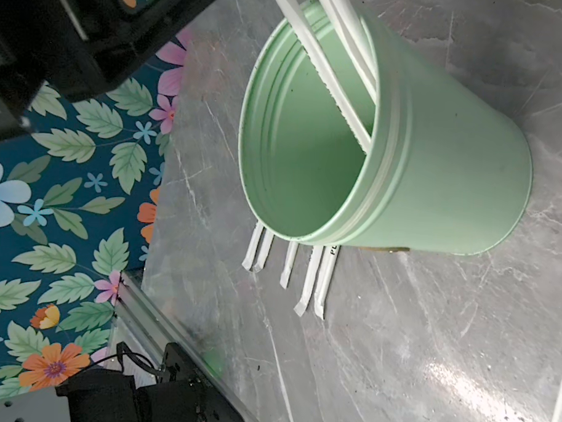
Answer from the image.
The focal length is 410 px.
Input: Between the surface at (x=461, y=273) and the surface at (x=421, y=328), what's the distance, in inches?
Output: approx. 2.2in
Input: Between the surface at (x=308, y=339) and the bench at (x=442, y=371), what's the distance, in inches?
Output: approx. 6.3in
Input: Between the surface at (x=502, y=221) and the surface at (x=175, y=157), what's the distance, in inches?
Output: approx. 21.8in
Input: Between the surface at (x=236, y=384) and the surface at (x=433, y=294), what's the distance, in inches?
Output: approx. 11.9in
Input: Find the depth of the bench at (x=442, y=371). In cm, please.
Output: approx. 28.9cm
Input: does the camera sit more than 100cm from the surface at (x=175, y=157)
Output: no
